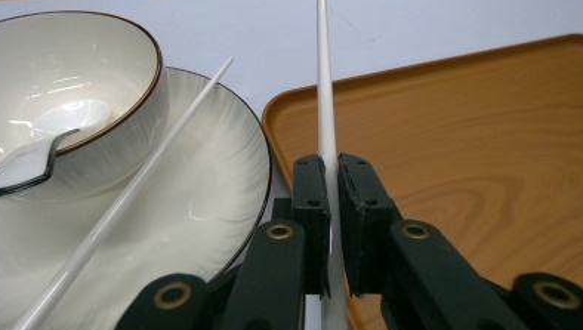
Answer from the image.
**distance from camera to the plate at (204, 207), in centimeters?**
It's roughly 18.9 centimeters from the lens.

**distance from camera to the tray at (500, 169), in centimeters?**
It's roughly 22.5 centimeters from the lens.

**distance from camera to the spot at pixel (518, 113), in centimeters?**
It's roughly 26.4 centimeters from the lens.

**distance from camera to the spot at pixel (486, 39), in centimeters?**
It's roughly 33.5 centimeters from the lens.

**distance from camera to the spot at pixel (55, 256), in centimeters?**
It's roughly 16.8 centimeters from the lens.

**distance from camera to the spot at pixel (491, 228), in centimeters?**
It's roughly 19.6 centimeters from the lens.

